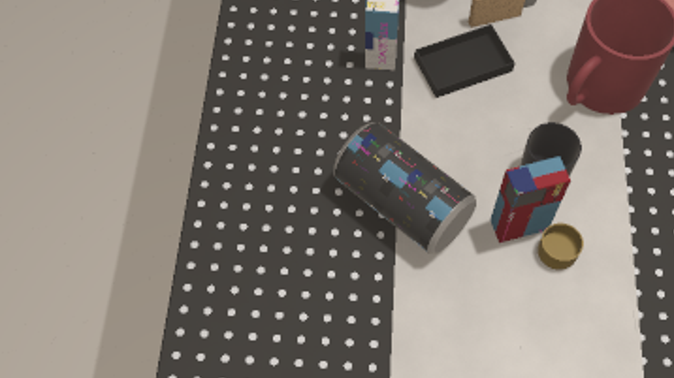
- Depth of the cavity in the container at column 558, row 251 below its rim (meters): 0.016
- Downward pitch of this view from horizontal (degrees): 61
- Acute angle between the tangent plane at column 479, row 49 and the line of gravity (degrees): 89
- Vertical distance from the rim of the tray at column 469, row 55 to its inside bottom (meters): 0.012
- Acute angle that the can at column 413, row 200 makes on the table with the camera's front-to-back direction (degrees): 44
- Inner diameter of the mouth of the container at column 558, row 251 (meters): 0.035
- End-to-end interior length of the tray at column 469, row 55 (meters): 0.084
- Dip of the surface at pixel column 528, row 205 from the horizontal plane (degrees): 90
